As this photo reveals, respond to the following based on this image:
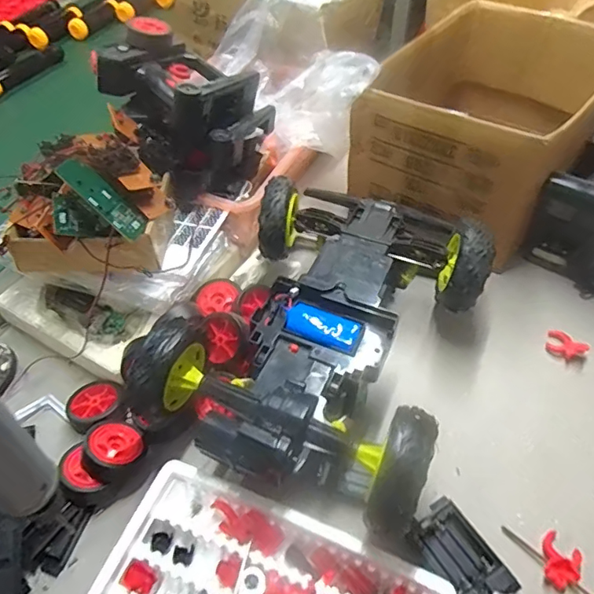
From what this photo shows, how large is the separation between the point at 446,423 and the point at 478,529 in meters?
0.098

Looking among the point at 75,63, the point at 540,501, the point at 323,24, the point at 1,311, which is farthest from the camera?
the point at 75,63

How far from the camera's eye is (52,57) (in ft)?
3.420

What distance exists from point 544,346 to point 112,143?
516 mm

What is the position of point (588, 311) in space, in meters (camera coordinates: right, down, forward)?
(0.334, 0.015, 0.620)

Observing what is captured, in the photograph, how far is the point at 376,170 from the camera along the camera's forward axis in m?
0.662

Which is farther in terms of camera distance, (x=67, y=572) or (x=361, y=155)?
(x=361, y=155)

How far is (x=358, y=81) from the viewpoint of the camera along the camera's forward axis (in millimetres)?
592

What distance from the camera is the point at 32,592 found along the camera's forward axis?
41.7 centimetres

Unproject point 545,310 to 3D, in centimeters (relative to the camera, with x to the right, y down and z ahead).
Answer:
(28.6, 1.4, 61.9)

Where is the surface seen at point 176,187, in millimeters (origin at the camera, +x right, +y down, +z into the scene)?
(-145, -132, 598)

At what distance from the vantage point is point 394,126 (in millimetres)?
601

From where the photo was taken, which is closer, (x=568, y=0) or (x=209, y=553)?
(x=209, y=553)

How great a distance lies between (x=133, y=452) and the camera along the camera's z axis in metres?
0.468

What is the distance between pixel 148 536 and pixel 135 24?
0.574 meters

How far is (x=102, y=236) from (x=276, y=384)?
9.35 inches

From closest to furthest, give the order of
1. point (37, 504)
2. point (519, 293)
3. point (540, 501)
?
point (37, 504) < point (540, 501) < point (519, 293)

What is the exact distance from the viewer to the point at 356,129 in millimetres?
637

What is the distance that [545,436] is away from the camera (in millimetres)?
522

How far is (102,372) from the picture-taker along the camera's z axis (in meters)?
0.536

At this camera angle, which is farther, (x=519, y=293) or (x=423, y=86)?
(x=423, y=86)

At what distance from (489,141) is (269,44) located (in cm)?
41.5

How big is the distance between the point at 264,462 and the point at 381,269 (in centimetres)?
23.5
